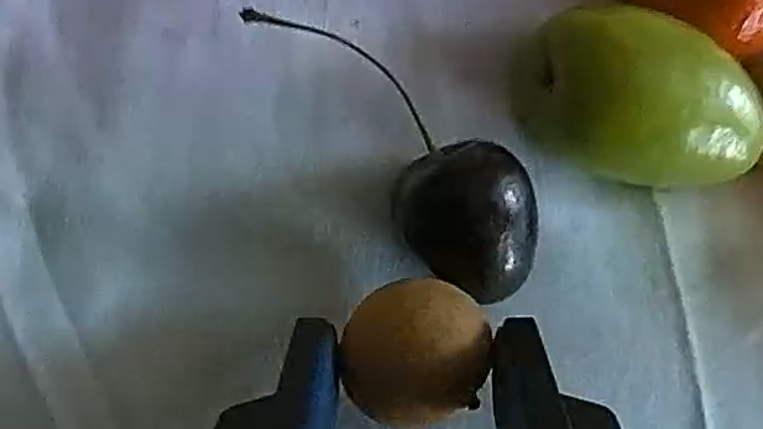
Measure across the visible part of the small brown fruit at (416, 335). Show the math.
True size ≈ 2.4 cm
Endpoints: (416, 278), (416, 427)
Apparent size = 427 − 278 = 149 px
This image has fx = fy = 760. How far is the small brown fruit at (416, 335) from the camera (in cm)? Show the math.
Distance = focal length × true size ÷ apparent size = 760 × 2.4 ÷ 149 = 12.2 cm
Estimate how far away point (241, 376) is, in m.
0.128
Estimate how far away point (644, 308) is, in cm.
15.4
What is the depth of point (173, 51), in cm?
14.6
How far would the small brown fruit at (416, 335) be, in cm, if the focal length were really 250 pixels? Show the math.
Distance = focal length × true size ÷ apparent size = 250 × 2.4 ÷ 149 = 4.0 cm
